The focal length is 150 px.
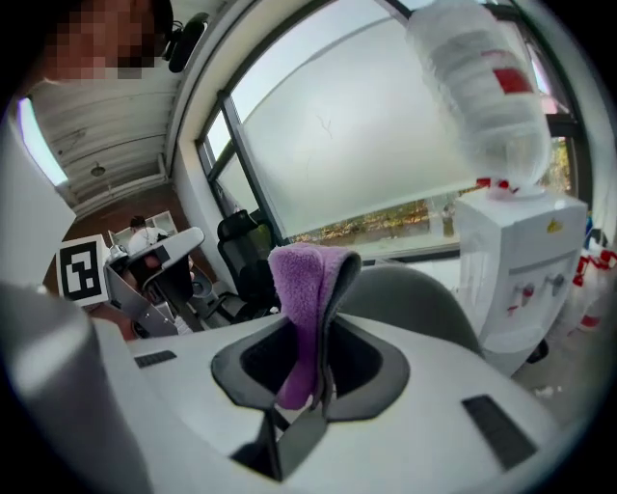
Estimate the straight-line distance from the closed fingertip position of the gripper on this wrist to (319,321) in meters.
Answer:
0.023

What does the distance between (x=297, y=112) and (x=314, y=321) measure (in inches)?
49.07

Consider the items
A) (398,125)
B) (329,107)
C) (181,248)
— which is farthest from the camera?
(329,107)

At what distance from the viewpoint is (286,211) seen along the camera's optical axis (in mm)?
1313

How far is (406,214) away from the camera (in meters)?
0.819

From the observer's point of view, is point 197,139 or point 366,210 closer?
point 366,210

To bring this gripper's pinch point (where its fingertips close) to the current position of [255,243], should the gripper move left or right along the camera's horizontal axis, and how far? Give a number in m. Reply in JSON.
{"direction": "left", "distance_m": 0.410}

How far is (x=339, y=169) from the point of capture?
89.3cm

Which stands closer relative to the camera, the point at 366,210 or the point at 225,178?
the point at 366,210

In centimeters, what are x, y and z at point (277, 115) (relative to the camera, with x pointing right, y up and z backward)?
(-27.6, 101.2, -91.7)

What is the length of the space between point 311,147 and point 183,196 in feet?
7.710

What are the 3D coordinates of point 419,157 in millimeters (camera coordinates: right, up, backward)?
(587, 462, -614)

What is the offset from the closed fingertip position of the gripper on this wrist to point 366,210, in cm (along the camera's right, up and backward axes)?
(37.4, 26.6, -81.7)

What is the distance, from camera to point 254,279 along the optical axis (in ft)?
3.451

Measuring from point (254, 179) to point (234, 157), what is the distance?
1.652 ft

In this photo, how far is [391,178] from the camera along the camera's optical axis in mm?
749

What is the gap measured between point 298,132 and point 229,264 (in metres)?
1.142

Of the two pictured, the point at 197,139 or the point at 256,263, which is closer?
the point at 256,263

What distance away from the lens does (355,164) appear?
0.825 metres

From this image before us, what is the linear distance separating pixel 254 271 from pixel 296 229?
540mm

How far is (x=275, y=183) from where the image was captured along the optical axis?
1.238 m

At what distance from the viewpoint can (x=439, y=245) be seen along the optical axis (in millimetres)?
763

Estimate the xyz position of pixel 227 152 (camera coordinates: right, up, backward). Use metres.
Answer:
(-0.938, 0.992, -1.320)

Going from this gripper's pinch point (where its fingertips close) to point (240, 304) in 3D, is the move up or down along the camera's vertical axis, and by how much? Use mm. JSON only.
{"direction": "down", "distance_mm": 962}

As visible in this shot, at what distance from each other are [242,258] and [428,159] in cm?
137.7

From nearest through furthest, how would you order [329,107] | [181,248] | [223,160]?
[181,248] → [329,107] → [223,160]

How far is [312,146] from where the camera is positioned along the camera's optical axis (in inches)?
35.83
